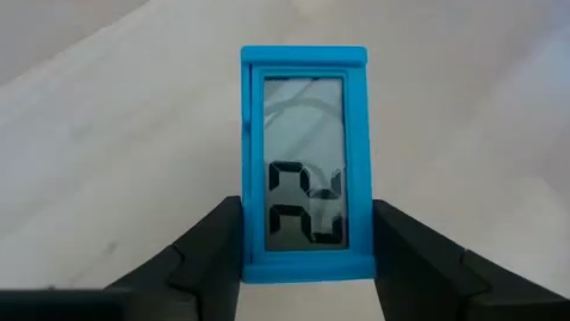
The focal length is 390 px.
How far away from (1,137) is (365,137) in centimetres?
12.8

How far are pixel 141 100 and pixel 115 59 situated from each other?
0.020 meters

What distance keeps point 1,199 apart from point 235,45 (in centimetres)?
10.9

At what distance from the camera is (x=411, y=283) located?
0.079m

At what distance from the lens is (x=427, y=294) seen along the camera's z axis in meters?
0.073

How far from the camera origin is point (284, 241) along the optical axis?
9.8 centimetres

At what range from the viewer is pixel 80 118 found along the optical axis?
144 mm

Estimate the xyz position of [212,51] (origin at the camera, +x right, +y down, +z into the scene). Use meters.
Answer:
(-0.032, -0.048, 0.167)

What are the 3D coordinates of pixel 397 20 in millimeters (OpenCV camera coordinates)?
(59, -74, 204)

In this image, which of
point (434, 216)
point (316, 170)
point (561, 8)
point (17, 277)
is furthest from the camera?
point (561, 8)

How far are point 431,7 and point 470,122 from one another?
67mm

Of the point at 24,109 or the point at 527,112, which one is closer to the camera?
the point at 24,109

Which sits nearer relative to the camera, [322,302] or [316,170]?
[316,170]

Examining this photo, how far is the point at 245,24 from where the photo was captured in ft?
0.571

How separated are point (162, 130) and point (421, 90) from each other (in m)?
0.131

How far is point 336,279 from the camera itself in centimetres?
9.6

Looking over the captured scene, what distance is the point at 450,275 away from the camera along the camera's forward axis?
0.067m

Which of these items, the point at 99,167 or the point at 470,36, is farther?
the point at 470,36

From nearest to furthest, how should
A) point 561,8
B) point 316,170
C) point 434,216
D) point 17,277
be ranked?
1. point 316,170
2. point 17,277
3. point 434,216
4. point 561,8

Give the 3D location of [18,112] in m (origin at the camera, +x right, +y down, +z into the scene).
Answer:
(-0.099, -0.018, 0.138)

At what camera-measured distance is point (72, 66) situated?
0.146 m

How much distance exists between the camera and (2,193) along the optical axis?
0.433ft

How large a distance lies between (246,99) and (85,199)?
0.262 ft
